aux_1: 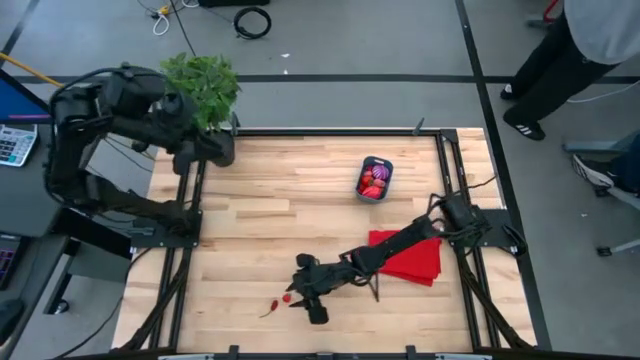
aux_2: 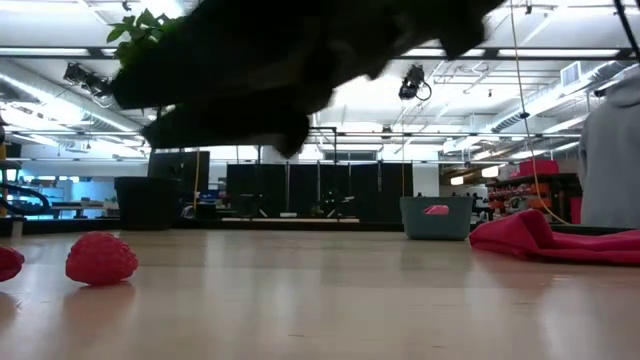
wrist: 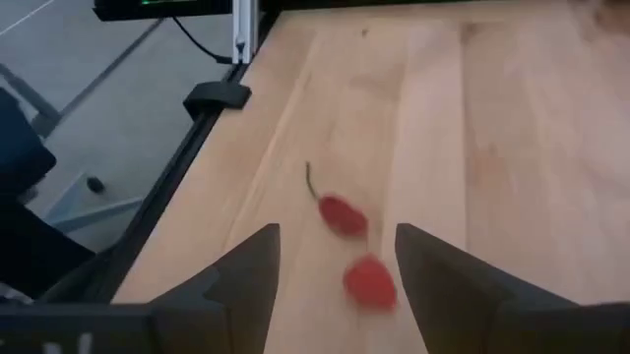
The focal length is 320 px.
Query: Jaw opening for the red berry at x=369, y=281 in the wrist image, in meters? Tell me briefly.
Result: Width-wise, the red berry at x=369, y=281 in the wrist image comes in at 0.029 metres.
